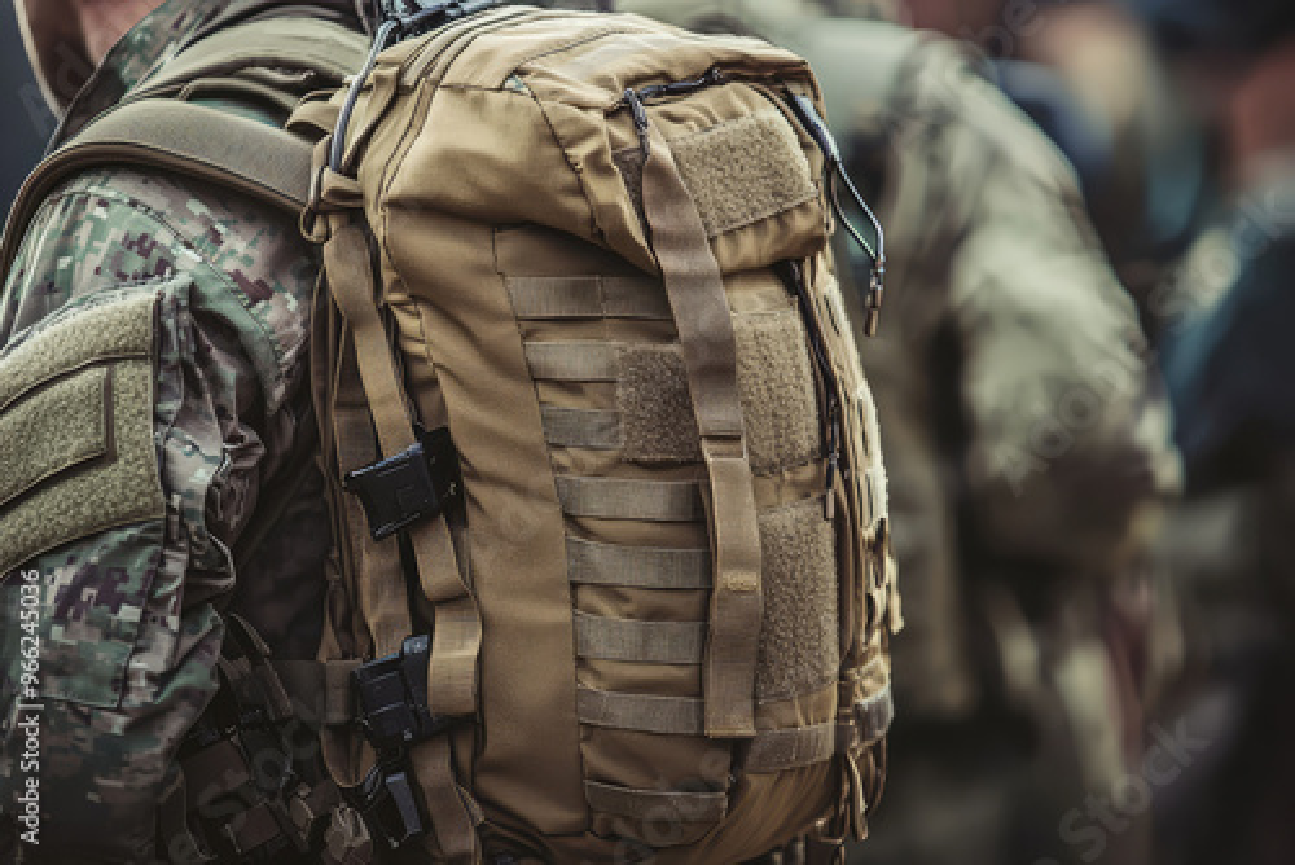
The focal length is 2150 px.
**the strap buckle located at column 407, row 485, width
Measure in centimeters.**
3.6 cm.

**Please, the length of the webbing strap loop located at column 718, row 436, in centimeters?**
33.0 cm.

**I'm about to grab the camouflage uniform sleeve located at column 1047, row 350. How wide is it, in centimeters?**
15.7 cm.

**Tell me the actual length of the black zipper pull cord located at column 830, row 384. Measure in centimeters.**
14.1 cm.

